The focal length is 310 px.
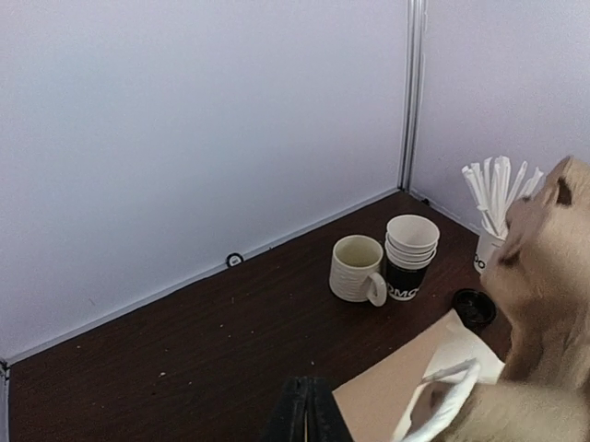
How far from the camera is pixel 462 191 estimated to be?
0.75 metres

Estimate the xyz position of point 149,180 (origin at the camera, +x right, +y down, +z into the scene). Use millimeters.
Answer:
(-274, -90, 503)

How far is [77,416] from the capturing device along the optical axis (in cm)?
36.1

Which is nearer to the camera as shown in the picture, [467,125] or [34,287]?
[34,287]

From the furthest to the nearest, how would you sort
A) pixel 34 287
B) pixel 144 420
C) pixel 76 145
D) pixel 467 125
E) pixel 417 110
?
pixel 417 110, pixel 467 125, pixel 34 287, pixel 76 145, pixel 144 420

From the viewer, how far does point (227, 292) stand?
1.949 ft

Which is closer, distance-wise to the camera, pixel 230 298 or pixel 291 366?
pixel 291 366

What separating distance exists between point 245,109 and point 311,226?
34.2 centimetres

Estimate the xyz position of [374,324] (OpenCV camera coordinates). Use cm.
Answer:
(12.4, 16.4, 51.3)

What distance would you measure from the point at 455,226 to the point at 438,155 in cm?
20.6

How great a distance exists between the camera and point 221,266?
677 mm

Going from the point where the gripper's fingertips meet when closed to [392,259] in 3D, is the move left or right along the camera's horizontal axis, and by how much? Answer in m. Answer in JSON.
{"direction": "right", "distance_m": 0.147}

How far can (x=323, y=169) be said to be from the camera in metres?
0.72

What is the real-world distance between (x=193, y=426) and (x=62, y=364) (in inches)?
12.51

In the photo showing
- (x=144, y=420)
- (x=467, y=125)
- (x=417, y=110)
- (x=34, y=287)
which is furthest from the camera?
(x=417, y=110)

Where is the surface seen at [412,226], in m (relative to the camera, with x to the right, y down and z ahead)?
(0.185, -0.007, 0.504)

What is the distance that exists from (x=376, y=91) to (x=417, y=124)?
0.574ft

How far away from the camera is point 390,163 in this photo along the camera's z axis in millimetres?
846

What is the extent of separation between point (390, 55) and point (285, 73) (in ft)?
0.99

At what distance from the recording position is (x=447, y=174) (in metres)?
0.77

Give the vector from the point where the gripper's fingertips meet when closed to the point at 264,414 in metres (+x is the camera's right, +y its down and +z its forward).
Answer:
(-0.058, 0.214, 0.299)

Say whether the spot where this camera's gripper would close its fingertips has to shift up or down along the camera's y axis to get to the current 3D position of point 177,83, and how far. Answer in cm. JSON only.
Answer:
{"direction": "up", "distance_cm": 30.0}

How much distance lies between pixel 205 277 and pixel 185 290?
5.1 centimetres

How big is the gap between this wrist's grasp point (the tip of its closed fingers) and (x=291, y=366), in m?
0.40

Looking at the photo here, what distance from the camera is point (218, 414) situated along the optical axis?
39.1 centimetres

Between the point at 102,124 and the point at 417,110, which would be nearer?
the point at 102,124

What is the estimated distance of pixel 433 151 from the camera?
78.3cm
